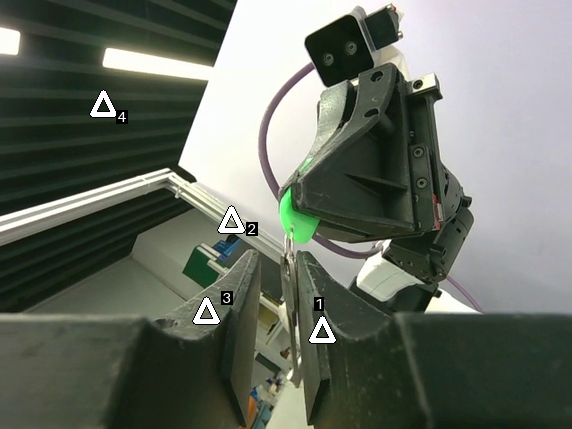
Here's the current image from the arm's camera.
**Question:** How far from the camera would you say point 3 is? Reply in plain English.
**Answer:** 8.3 cm.

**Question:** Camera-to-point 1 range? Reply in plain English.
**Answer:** Around 7.1 cm.

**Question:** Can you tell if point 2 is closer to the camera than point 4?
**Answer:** Yes

